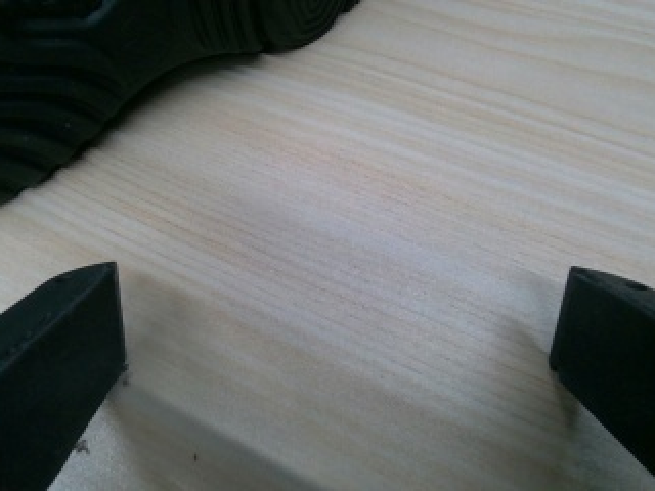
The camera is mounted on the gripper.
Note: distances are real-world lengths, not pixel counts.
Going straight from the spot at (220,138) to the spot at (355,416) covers 8.2 cm.
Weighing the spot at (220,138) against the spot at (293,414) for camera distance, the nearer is the spot at (293,414).
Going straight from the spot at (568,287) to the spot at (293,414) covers 5.9 cm.
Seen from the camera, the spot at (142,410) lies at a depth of 9.2 cm.
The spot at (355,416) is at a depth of 9.5 cm.
